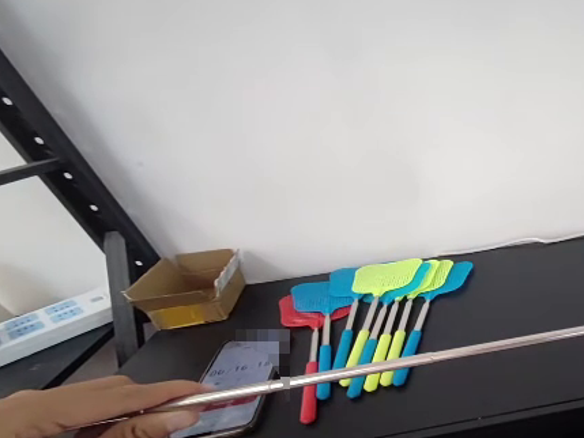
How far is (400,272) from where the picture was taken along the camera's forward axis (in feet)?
2.16

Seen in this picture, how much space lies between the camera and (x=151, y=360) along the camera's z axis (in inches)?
26.28

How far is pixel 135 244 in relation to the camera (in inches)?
32.00

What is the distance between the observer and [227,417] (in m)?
0.48

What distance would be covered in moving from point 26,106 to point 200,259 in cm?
32.2

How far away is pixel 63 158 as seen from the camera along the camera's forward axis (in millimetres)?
748

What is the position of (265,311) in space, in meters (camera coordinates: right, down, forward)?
(-0.032, 0.171, 0.685)

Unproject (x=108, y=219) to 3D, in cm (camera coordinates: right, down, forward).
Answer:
(-23.1, 0.2, 79.8)

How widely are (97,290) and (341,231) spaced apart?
40.2 cm

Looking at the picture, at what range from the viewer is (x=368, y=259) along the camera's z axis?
2.562 feet

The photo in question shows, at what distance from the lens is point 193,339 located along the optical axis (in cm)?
67.6

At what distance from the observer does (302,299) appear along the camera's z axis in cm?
67.9

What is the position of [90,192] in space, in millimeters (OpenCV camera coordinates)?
(-245, -46, 787)

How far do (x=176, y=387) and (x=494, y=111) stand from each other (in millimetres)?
553

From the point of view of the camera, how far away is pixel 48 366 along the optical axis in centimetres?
76.3
